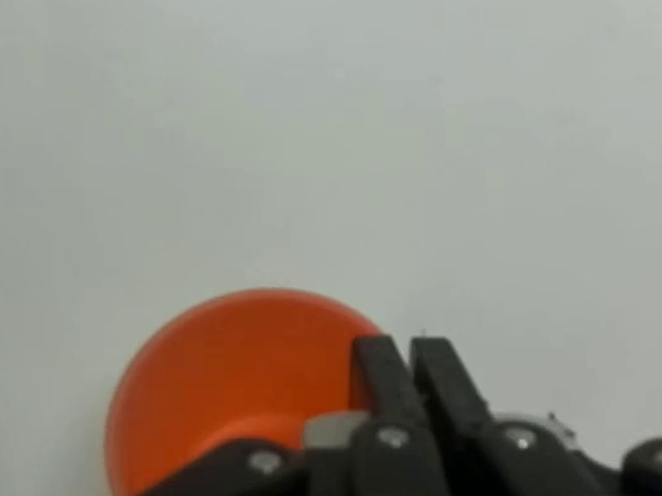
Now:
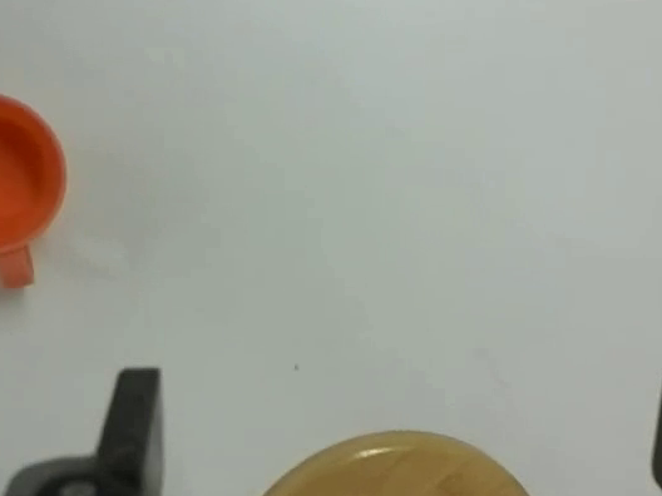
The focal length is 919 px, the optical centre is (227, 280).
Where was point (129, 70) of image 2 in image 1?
[358, 103]
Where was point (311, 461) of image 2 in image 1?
out of view
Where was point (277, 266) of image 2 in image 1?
[640, 310]
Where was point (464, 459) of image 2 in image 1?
out of view
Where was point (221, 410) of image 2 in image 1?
out of view
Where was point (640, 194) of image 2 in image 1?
out of view
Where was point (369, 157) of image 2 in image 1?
out of view
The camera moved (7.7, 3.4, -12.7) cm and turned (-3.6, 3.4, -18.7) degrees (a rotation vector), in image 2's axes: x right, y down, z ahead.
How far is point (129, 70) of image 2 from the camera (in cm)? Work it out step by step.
In image 1: (358, 103)
Lens distortion: small
Corrected for the turn = (358, 103) rotated by (3.6, -3.4, 18.7) degrees = (364, 88)
Disparity in x = 364 - 129 = 235 px
Pixels from centre = 364 - 227 = 137 px
Depth = (focal length * move right - pixels from centre * move ahead) / disparity = (919 * 7.7 - 137 * (-12.7)) / 235 = (7076.3 - (-1739.9)) / 235 = 8816.2 / 235 = 37.5 cm
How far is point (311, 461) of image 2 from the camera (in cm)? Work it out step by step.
In image 1: out of view, so can't triangulate
Depth by eye ≈ 42.7 cm
